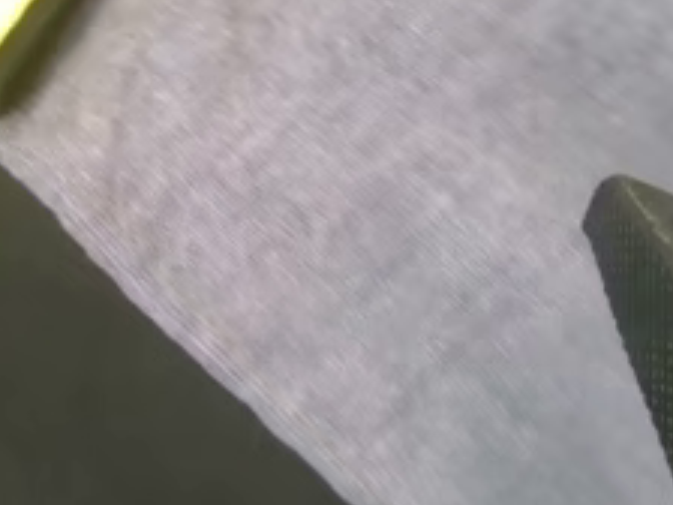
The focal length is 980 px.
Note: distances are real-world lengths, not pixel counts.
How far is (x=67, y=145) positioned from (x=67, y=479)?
0.347 ft

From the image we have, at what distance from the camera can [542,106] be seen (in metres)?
0.305

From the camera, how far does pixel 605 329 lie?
31.2 cm

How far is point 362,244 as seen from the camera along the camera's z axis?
30.2cm

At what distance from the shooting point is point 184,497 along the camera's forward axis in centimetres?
30.6

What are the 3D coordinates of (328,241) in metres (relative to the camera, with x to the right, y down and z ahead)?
(-0.003, -0.003, 0.301)

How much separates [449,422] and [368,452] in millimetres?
26

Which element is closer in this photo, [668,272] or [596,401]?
[668,272]

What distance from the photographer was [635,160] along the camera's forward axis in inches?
12.20

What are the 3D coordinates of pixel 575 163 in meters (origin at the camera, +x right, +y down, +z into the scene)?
(0.068, -0.026, 0.307)

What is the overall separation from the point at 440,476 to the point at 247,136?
120 mm

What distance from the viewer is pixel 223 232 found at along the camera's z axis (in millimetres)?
297

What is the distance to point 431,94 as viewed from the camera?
30.1 centimetres

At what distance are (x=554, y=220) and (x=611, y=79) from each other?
4.5cm

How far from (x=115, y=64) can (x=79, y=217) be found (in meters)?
0.048

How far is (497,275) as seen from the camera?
1.006 feet

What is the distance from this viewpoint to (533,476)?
31.6 centimetres

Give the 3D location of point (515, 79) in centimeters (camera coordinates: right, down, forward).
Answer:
(5.1, -5.1, 30.4)
